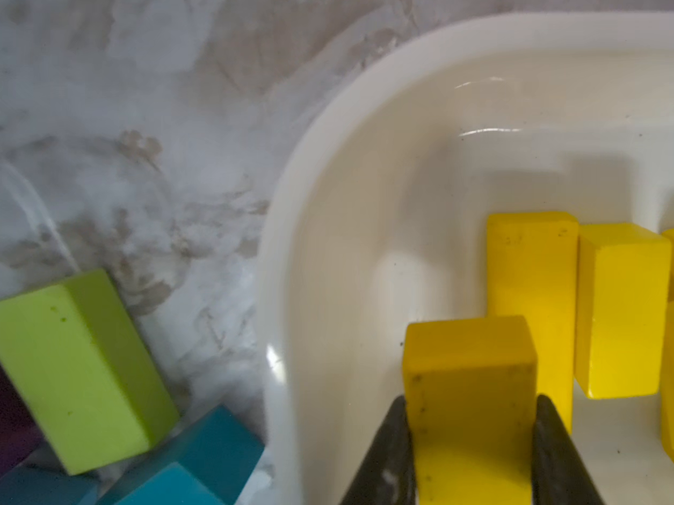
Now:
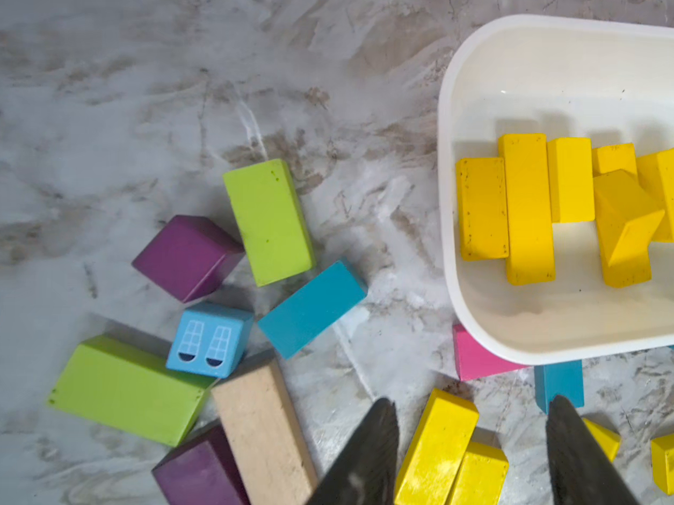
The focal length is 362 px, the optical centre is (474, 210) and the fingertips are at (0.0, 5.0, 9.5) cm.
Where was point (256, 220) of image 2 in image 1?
[44, 383]
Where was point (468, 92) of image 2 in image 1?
[424, 138]
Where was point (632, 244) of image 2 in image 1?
out of view
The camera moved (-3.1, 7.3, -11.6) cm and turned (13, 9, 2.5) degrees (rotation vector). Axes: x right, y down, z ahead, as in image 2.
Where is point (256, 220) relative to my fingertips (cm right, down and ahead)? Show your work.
In image 1: (44, 383)
Lens distortion: small
With the camera's turn undone = (44, 383) rotated by (-13, -9, -2.5) degrees = (-228, 602)
Disparity in x = -228 - 256 = -484 px
Pixels from centre = -228 - 474 = -702 px
Depth = (focal length · move right - pixels from centre · move ahead) / disparity = (362 · (-3.1) - (-702) · (-11.6)) / (-484) = (-1122.2 - 8143.2) / (-484) = -9265.4 / (-484) = 19.1 cm
Right of the camera = (x - centre x) · depth / focal length = (256 - 474) · 19.1 / 362 = -11.5 cm
Down from the camera = (y - centre y) · depth / focal length = (220 - 210) · 19.1 / 362 = 0.5 cm
Offset = (right, down, depth) - fingertips = (-11.5, 0.5, 19.1) - (0.0, 5.0, 9.5) = (-11.5, -4.5, 9.6) cm
Between the fingers? no
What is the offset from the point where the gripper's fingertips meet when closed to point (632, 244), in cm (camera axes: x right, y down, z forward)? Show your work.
In image 1: out of view, so can't triangulate
Depth ≈ 22.4 cm
Right of the camera = (x - centre x) · depth / focal length = (632 - 474) · 22.4 / 362 = 9.8 cm
Down from the camera = (y - centre y) · depth / focal length = (244 - 210) · 22.4 / 362 = 2.1 cm
Offset = (right, down, depth) - fingertips = (9.8, 2.1, 22.4) - (0.0, 5.0, 9.5) = (9.8, -2.9, 12.9) cm
Between the fingers? no
